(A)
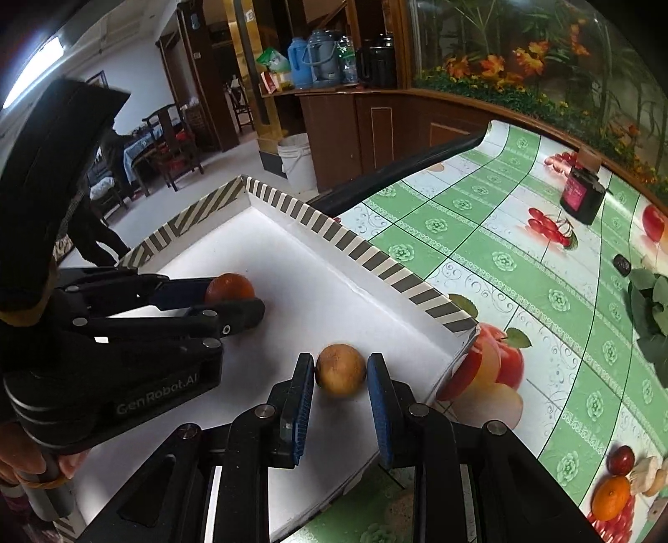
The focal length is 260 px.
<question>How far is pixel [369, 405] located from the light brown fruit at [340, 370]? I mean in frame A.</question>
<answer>About 3.2 centimeters apart.</answer>
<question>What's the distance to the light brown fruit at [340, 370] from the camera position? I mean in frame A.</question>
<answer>I'd estimate 11.0 centimeters.</answer>
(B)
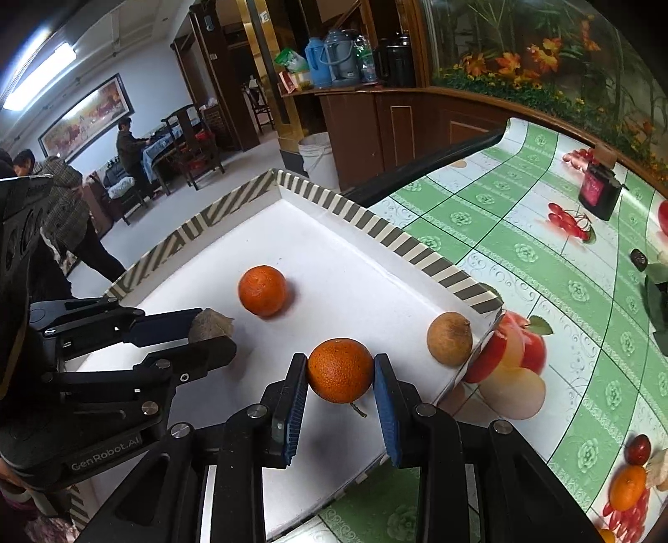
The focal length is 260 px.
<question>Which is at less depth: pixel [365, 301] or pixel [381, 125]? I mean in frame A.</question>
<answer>Pixel [365, 301] is closest.</answer>
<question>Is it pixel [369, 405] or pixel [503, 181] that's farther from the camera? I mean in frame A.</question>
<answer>Pixel [503, 181] is farther.</answer>
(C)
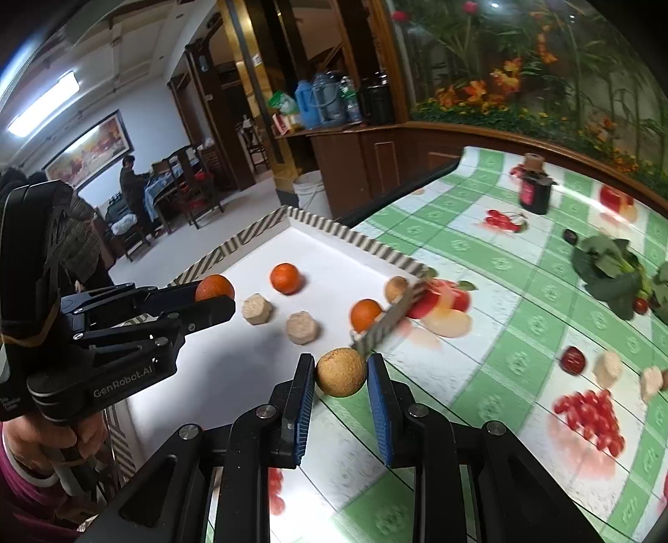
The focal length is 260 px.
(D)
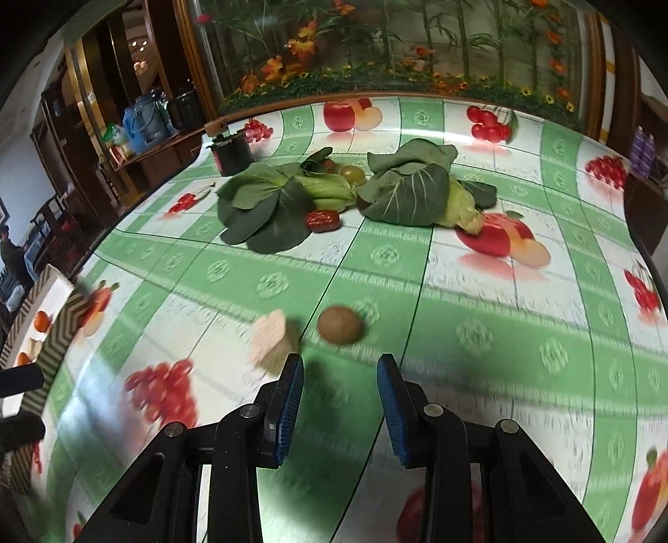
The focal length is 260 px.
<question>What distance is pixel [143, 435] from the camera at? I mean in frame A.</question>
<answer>11.7 centimeters or so.</answer>
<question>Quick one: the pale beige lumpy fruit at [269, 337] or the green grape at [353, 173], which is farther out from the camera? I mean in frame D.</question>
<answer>That would be the green grape.</answer>
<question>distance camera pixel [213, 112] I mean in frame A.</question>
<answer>Looks like 241.0 centimeters.</answer>
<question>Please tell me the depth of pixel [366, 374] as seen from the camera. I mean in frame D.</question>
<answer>I'd estimate 13.0 centimeters.</answer>
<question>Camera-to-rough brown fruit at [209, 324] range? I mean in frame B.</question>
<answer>Close to 13.8 centimeters.</answer>
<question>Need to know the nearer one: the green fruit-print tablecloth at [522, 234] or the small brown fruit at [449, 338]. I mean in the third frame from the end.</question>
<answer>The small brown fruit is the nearer one.</answer>
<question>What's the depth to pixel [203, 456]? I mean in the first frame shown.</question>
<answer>I'd estimate 6.1 centimeters.</answer>
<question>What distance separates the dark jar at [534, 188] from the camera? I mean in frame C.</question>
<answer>28.1 centimeters, roughly.</answer>
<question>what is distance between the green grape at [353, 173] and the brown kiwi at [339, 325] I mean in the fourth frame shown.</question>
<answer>About 17.0 centimeters, straight-line.</answer>
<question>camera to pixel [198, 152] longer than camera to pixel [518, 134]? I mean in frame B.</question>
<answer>Yes</answer>
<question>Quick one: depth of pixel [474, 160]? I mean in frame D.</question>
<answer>About 25.4 centimeters.</answer>
